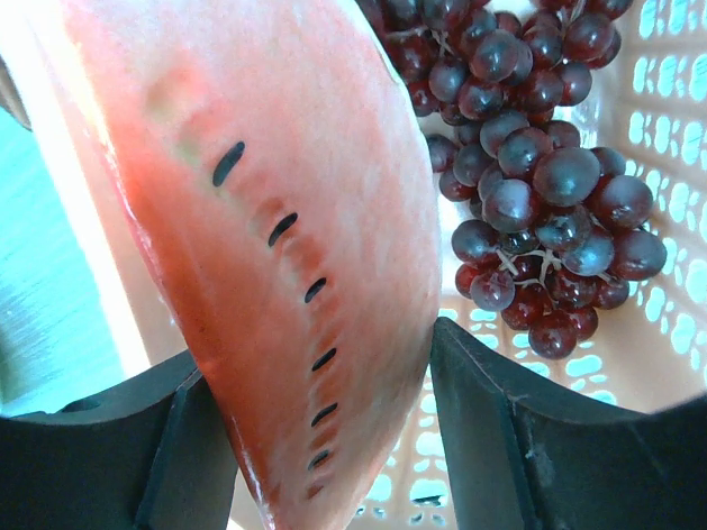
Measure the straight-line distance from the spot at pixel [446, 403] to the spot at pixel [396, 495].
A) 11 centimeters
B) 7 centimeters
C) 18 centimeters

B) 7 centimeters

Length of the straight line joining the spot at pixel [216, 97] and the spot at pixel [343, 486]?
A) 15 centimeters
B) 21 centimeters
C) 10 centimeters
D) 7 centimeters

C) 10 centimeters

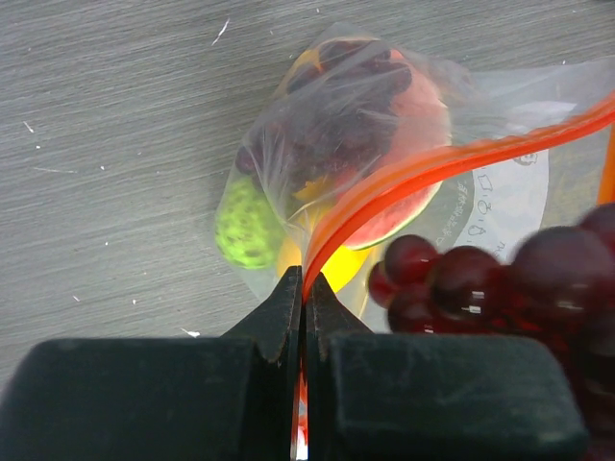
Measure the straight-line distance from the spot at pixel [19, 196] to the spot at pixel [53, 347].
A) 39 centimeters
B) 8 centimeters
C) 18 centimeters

A) 39 centimeters

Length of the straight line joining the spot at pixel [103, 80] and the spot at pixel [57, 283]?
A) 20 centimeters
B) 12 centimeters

A) 20 centimeters

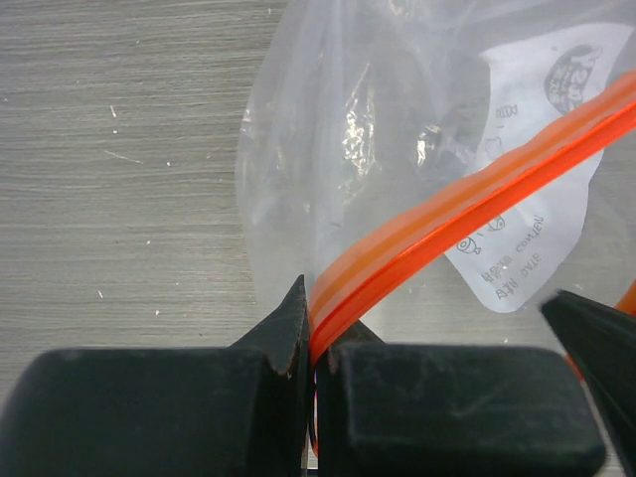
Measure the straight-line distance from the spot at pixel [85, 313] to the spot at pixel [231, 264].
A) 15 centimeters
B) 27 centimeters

A) 15 centimeters

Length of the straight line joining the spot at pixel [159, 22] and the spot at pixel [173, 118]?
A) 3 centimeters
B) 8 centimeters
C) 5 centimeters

B) 8 centimeters

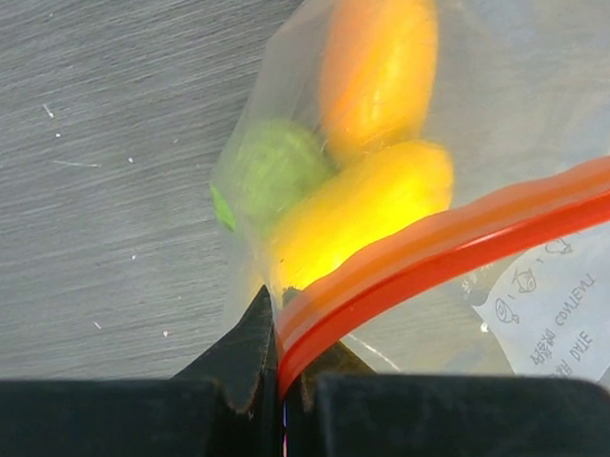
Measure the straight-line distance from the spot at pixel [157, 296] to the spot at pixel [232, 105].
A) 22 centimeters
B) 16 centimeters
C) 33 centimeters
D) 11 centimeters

B) 16 centimeters

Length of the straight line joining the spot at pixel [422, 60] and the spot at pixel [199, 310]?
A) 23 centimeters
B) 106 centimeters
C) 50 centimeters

A) 23 centimeters

